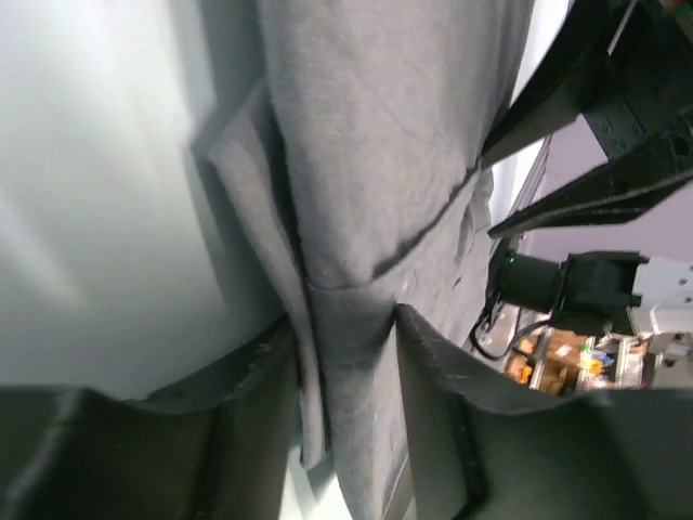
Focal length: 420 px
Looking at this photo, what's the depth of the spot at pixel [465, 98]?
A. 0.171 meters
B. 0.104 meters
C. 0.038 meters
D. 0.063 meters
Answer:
A.
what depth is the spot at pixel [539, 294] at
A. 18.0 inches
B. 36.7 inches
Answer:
A.
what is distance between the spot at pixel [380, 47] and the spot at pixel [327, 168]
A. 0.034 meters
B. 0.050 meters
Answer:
A.
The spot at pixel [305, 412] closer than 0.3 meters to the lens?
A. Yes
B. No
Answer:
A.
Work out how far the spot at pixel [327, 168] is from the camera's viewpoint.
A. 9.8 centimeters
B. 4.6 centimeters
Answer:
A.
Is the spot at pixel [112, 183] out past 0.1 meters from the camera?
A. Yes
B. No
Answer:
B.
